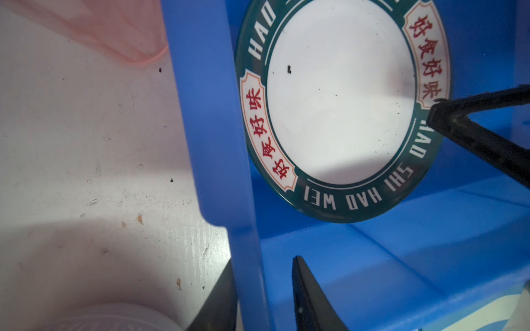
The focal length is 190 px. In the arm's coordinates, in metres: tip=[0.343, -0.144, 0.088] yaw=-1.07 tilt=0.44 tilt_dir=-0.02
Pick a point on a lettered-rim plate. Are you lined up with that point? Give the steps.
Lettered-rim plate: pixel (356, 201)
Going straight down, the gripper lands at: (264, 269)
Error right in the picture ≈ 0.095 m
Error up in the picture ≈ 0.013 m
Picture right, in the arm's axes = (cos(yaw), sin(yaw)) = (cos(-1.07), sin(-1.07)) = (0.480, -0.877)
Picture up, in the arm's axes = (-sin(yaw), cos(yaw)) = (0.877, 0.480)
Move = error right * picture right + error up * picture up = 0.095 * (0.480, -0.877) + 0.013 * (0.877, 0.480) = (0.057, -0.077) m
Target = tip + move = (0.343, -0.144) + (0.057, -0.077) = (0.400, -0.221) m
Length of the move = sqrt(0.057^2 + (-0.077)^2) = 0.096 m
Lined up (within 0.02 m)? 0.096 >= 0.02, so no
